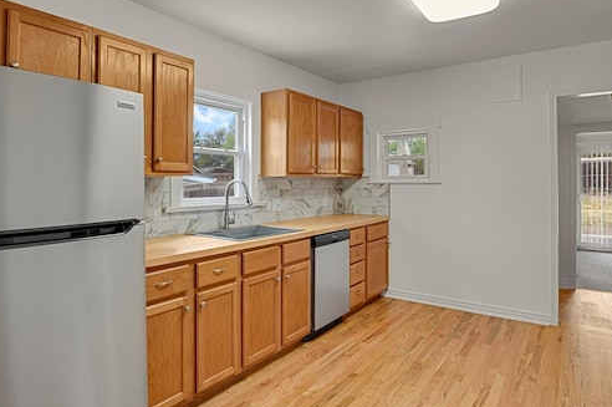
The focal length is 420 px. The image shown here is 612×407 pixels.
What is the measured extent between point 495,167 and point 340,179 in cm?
171

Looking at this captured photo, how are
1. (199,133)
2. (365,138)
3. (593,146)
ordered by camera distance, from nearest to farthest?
(199,133) < (365,138) < (593,146)

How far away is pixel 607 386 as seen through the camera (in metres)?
2.86

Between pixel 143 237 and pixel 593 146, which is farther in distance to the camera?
pixel 593 146

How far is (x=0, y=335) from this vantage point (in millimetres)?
1297

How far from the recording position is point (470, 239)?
4.40 meters

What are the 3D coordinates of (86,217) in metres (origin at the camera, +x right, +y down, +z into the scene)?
(-0.84, 0.05, 1.55)

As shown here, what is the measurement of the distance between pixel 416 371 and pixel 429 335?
2.47ft

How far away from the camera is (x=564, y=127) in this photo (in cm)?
557

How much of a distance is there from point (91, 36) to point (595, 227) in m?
9.13

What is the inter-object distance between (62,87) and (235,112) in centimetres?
228

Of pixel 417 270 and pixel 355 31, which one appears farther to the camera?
pixel 417 270

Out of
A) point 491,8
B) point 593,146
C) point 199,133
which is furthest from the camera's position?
point 593,146

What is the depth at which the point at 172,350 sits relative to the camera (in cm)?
223

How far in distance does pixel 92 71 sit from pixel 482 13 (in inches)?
95.2

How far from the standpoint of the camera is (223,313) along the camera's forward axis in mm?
2563

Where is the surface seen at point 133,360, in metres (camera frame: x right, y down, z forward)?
(-0.73, 0.66, 1.75)

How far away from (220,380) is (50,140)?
1.76m

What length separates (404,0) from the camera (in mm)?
2748

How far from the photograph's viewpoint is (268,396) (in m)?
2.60

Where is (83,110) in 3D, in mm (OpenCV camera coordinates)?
(-847, -355, 1515)

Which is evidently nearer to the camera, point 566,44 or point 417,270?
point 566,44

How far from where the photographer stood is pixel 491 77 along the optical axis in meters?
4.20
